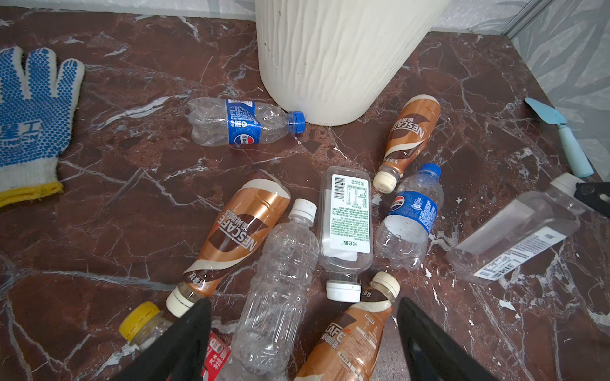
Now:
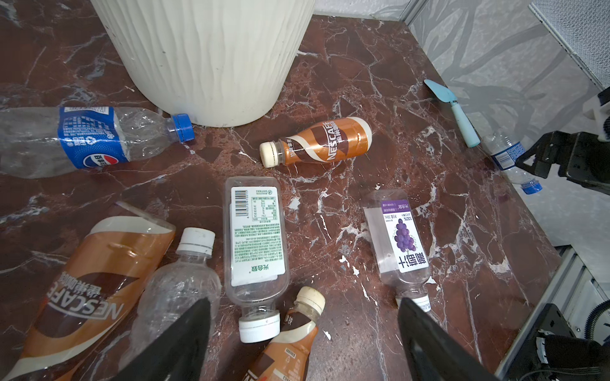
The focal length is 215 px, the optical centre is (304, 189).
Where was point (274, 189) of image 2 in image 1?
[366, 181]
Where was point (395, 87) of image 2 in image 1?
[488, 103]
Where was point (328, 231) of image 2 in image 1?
hidden
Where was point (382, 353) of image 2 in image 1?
hidden
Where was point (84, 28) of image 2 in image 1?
[235, 43]
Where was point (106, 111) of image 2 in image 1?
[250, 104]
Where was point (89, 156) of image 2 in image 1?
[239, 135]
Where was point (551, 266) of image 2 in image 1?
out of view
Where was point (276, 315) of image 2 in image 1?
[358, 286]
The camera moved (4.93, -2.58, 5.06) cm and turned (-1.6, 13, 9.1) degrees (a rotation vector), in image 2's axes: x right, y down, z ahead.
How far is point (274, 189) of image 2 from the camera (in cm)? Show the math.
Match in image 1: (366, 181)
Lens distortion: small
With the camera's turn undone = (366, 181) rotated by (1.6, -13, -9.1) degrees = (313, 170)
Shift in x = 313 - 274 = 39 px
Pixels from centre = 313 - 304 = 9 px
Depth = (focal length * move right - pixels from centre * move ahead) / shift = (215 * 4.93 - 9 * 5.06) / 39 = (1059.95 - 45.54) / 39 = 1014.41 / 39 = 26.0 cm
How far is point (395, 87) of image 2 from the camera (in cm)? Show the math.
Match in image 1: (488, 103)
Lens distortion: small, but non-square pixels can throw off triangulation
Depth ≈ 49.7 cm
